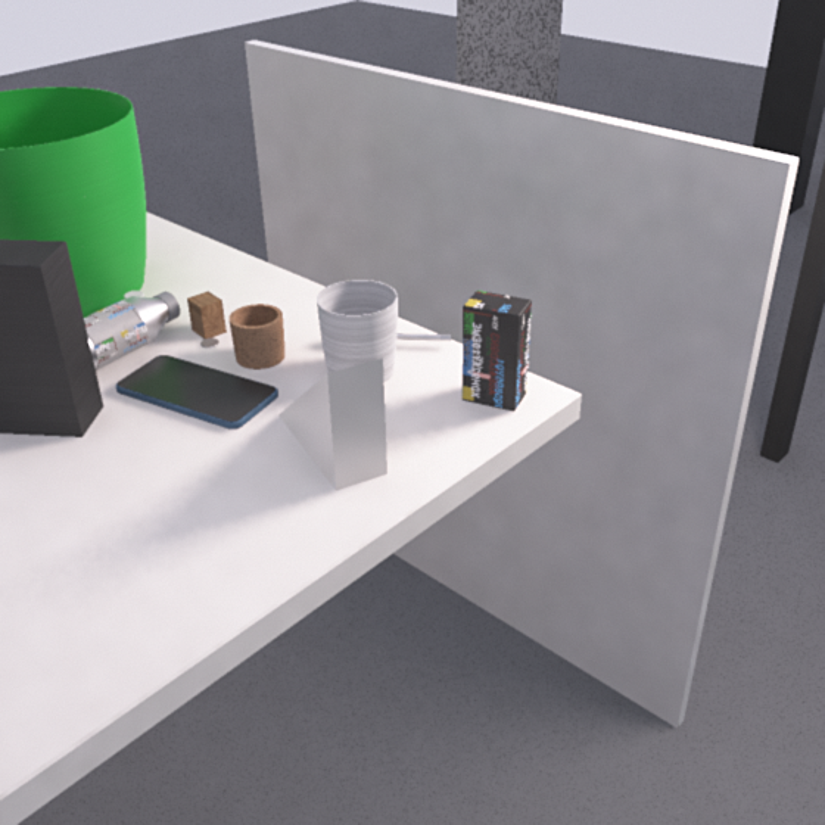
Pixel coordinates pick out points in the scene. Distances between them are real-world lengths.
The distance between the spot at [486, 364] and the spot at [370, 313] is 0.14 m.
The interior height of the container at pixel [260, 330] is 0.04 m.
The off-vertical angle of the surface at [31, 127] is 1 degree.
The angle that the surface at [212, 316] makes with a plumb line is 0 degrees.
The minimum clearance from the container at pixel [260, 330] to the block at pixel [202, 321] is 0.04 m.
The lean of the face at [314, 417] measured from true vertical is 0 degrees.
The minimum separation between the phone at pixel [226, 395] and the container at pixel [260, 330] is 0.02 m.
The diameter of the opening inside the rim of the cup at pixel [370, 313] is 0.07 m.
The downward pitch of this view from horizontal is 33 degrees.
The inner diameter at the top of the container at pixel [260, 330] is 0.04 m.
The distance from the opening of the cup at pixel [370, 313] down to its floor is 0.08 m.
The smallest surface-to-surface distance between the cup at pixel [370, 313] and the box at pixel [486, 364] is 0.07 m.
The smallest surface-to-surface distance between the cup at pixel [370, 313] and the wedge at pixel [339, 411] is 0.03 m.
